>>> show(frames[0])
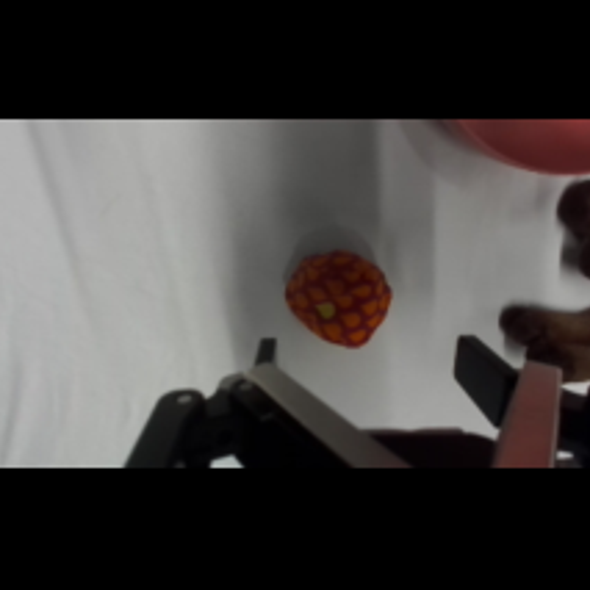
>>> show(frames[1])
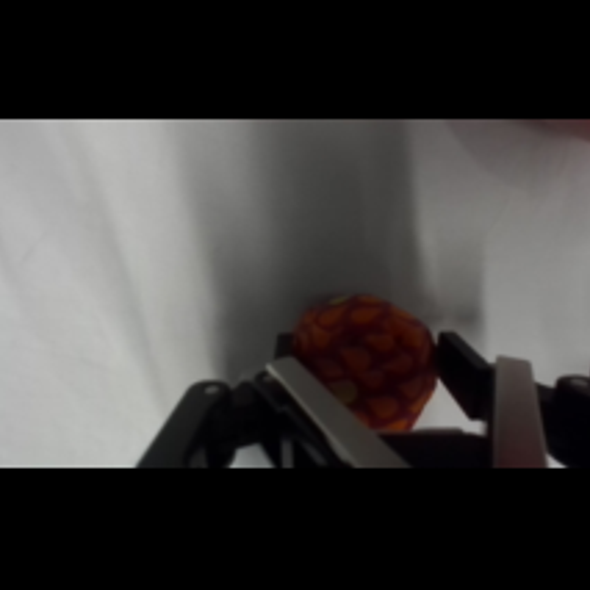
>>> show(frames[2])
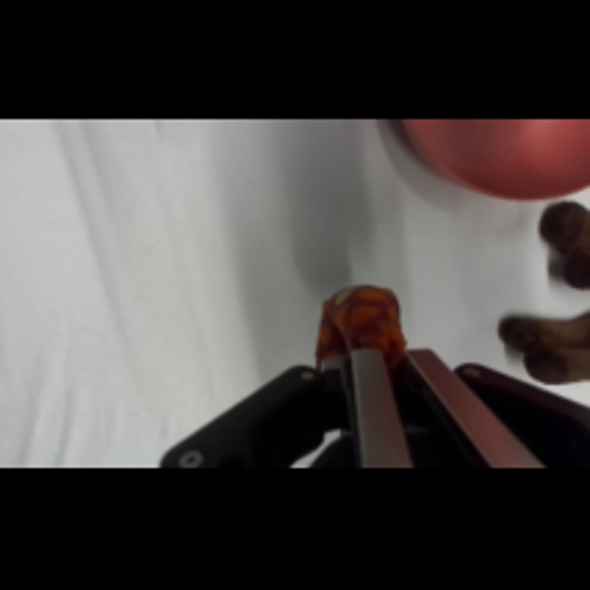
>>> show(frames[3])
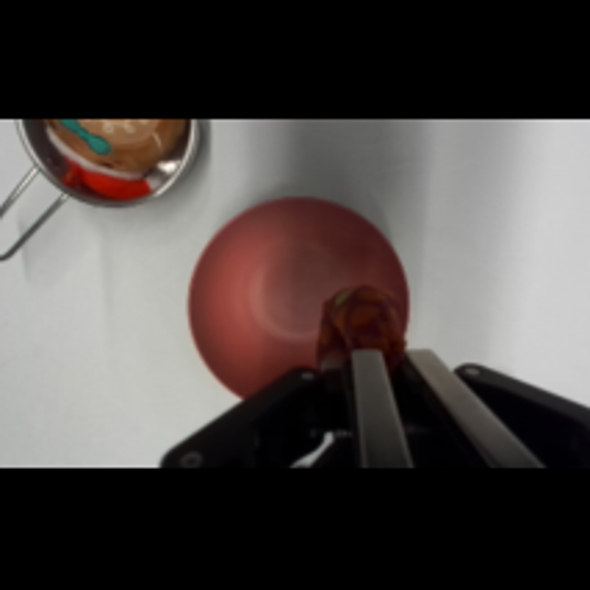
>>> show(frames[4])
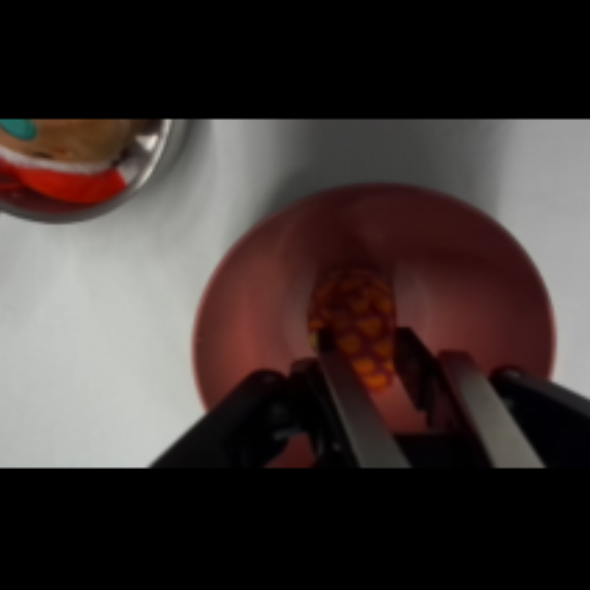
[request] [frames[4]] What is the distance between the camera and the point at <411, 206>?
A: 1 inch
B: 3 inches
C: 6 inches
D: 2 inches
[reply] C
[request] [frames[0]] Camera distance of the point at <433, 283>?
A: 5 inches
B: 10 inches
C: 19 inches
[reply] B
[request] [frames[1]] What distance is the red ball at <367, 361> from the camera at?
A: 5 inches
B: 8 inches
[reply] A
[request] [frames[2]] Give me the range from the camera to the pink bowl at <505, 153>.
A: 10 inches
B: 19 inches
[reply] A
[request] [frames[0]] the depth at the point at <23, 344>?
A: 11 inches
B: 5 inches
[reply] A
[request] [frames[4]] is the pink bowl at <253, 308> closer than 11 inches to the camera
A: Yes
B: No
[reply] A
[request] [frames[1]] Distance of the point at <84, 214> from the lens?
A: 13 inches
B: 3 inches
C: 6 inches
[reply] C
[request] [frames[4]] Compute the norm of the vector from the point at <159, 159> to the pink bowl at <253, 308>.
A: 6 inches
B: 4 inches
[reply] B
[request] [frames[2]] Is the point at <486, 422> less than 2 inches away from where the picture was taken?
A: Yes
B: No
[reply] B
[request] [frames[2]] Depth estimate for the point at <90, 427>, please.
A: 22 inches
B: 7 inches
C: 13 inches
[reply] C
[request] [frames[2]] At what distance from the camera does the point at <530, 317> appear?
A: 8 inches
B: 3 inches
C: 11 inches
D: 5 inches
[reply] C
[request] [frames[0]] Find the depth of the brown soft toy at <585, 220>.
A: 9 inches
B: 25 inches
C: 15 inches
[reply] A
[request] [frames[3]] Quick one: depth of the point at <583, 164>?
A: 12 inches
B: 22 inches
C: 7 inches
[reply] A
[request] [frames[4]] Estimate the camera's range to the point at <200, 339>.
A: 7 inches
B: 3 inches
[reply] A
